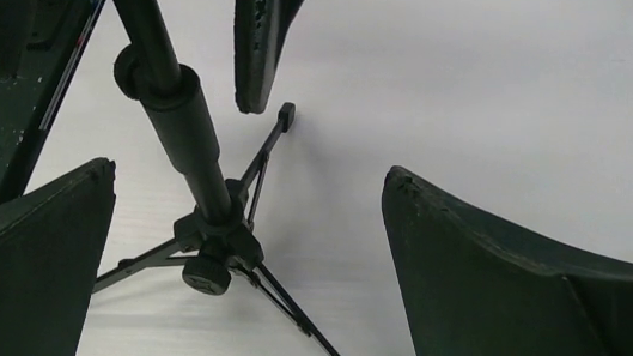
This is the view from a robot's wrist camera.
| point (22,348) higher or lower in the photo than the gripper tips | Lower |
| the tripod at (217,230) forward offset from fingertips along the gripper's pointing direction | 13 millimeters |
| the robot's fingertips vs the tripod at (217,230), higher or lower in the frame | Higher |
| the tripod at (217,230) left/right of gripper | Left |
